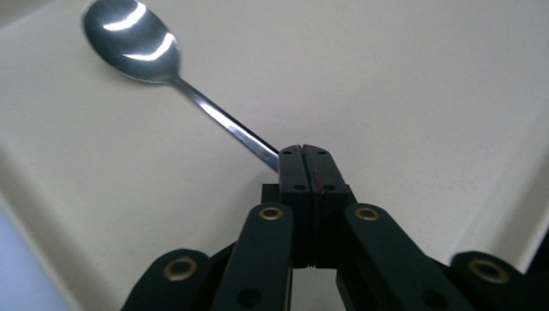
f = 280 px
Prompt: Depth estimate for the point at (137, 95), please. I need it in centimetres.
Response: 14.1 centimetres

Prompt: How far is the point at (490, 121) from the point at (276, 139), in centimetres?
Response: 10.6 centimetres

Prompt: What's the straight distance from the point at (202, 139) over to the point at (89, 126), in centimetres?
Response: 5.5 centimetres

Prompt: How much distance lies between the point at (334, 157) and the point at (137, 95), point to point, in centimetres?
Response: 10.2 centimetres

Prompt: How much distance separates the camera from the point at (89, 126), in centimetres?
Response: 13.4 centimetres

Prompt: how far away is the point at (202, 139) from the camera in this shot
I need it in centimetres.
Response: 13.1 centimetres

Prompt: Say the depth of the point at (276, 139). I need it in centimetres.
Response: 13.2 centimetres

